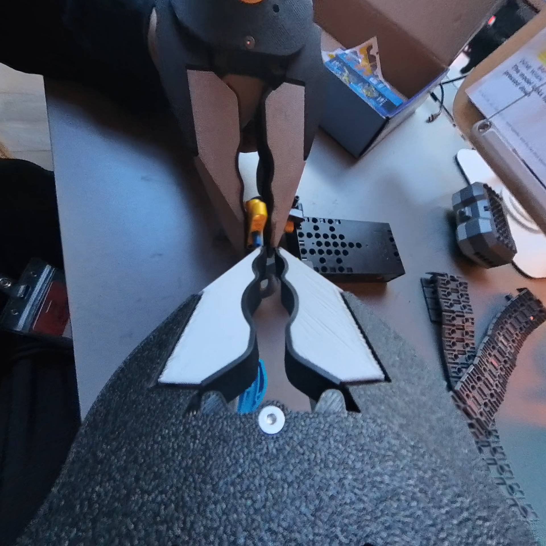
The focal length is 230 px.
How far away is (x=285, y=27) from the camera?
12.3cm

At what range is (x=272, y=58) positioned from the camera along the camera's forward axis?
12.6 cm

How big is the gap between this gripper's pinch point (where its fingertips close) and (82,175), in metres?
0.176

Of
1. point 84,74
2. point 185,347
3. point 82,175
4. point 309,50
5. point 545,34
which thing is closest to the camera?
point 185,347

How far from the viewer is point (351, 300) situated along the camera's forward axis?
0.305 ft

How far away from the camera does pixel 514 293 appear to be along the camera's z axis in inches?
11.32

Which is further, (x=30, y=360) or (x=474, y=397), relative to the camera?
(x=30, y=360)

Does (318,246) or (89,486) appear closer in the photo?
(89,486)

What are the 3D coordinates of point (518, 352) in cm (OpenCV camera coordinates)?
(25.7, 8.3, 24.0)

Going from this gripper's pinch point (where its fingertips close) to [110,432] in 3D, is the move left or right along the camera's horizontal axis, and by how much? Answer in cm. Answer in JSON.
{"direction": "left", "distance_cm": 3.7}

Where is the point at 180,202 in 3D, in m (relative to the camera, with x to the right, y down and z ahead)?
(-0.084, -0.064, 0.206)

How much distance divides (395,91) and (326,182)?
285 millimetres

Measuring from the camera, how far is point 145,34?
18.1cm

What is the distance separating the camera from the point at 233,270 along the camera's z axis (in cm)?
11.2

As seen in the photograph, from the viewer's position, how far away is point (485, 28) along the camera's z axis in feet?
4.326

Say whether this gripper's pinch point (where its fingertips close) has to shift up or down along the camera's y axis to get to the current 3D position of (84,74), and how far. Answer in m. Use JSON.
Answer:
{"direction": "up", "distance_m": 0.169}

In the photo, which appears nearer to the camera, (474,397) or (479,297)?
(474,397)

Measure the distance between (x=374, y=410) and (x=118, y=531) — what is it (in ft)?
0.179

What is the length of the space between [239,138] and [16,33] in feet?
0.751

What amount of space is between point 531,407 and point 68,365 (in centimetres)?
48.3

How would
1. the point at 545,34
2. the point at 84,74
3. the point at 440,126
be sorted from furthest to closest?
the point at 440,126
the point at 545,34
the point at 84,74

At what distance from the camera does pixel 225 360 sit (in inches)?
2.71

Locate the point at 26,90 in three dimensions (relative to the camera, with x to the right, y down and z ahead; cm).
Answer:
(-108.4, -80.6, 100.9)

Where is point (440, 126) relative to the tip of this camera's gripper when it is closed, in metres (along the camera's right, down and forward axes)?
(0.296, -0.244, 0.251)

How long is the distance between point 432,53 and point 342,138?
235 millimetres

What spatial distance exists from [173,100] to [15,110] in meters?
1.446

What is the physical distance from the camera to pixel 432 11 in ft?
1.111
